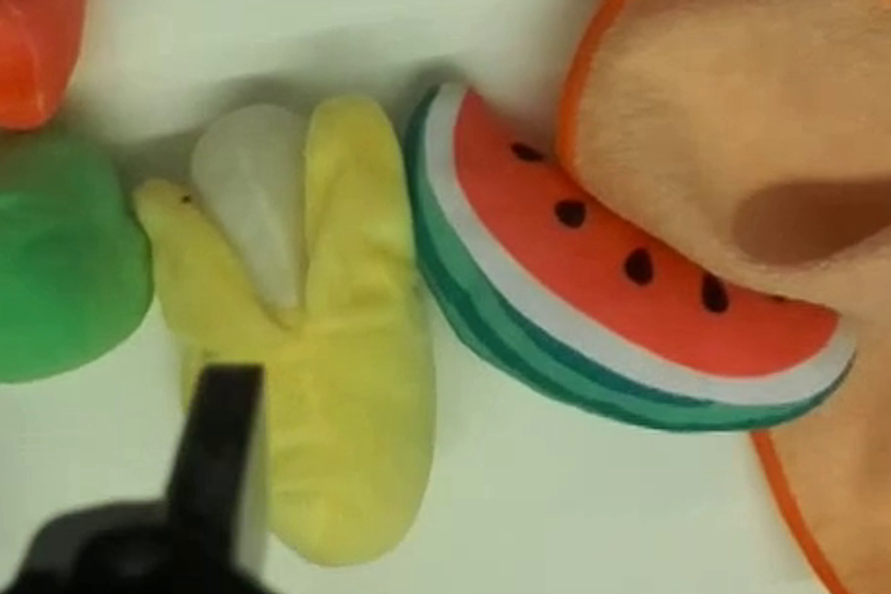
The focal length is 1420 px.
<question>If the green pear plush toy at pixel [10, 299] should be pushed toward the yellow banana plush toy at pixel [286, 276], do the fingers go on its right or left side in the camera image?</question>
<answer>left</answer>
<question>Name the side of the yellow banana plush toy at pixel [286, 276] where the green pear plush toy at pixel [10, 299] isn't, right or left.</question>
<answer>right</answer>
